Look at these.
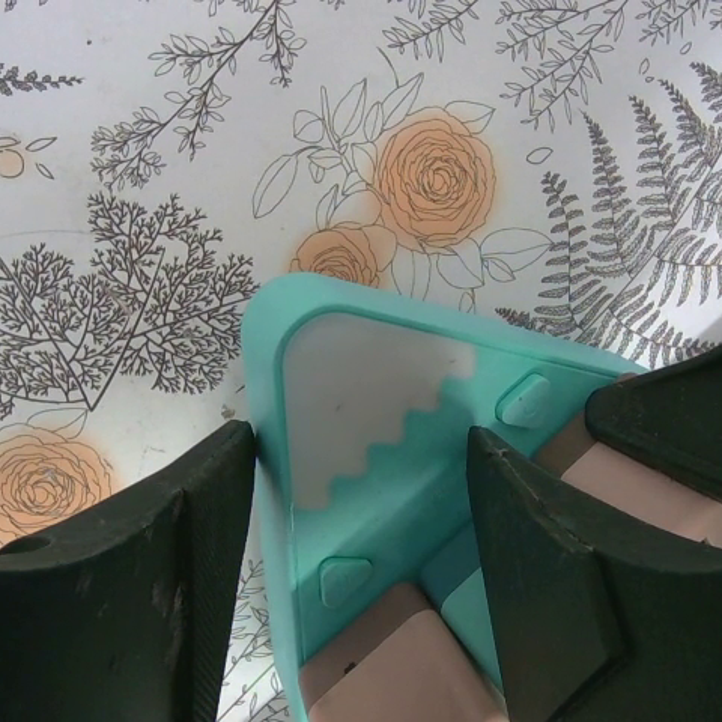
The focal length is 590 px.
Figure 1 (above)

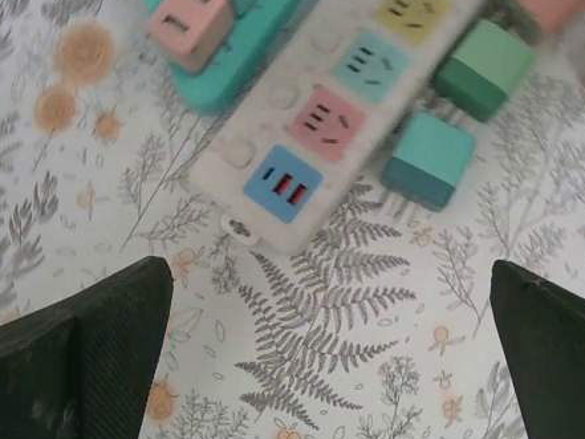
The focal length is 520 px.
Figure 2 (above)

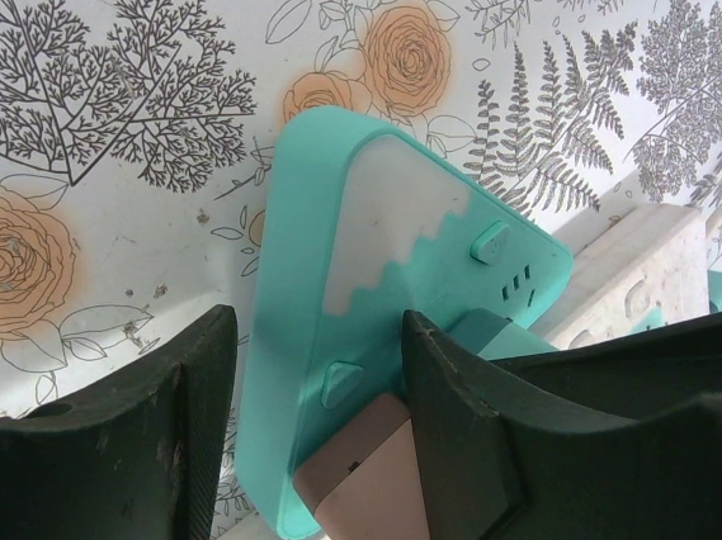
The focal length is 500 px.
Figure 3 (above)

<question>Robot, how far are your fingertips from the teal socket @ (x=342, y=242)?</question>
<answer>3.7 centimeters.</answer>
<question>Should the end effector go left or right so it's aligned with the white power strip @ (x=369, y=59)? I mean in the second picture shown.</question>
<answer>Right.</answer>
